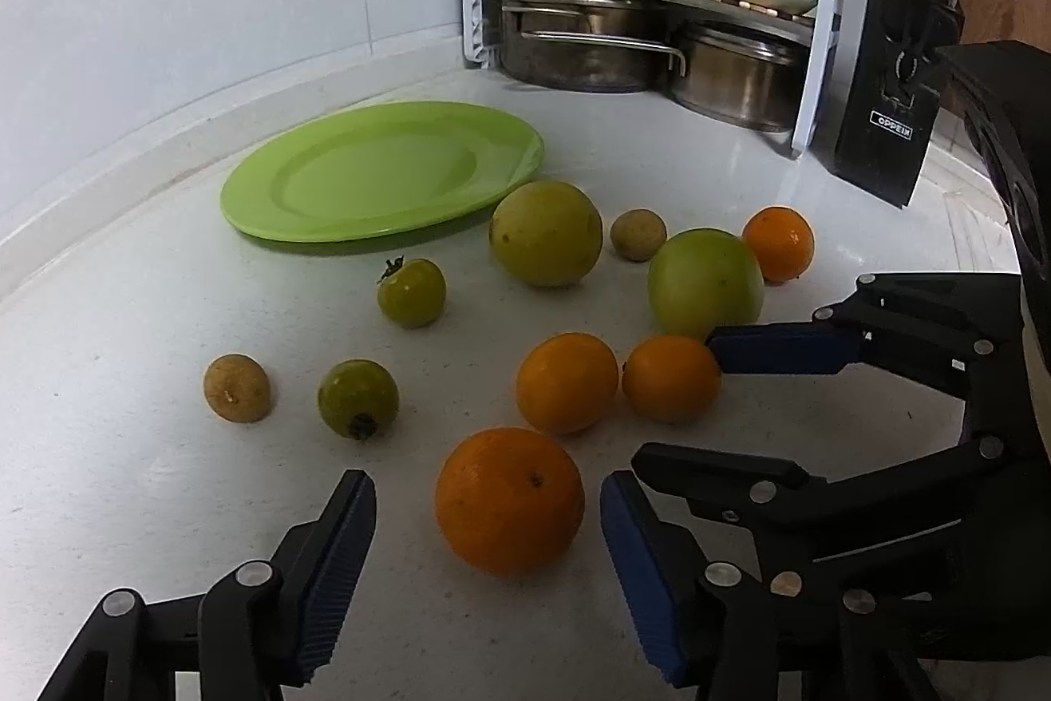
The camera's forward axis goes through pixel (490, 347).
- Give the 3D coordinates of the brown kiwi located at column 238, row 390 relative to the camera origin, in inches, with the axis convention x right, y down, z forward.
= (-3.7, 0.5, 6.5)
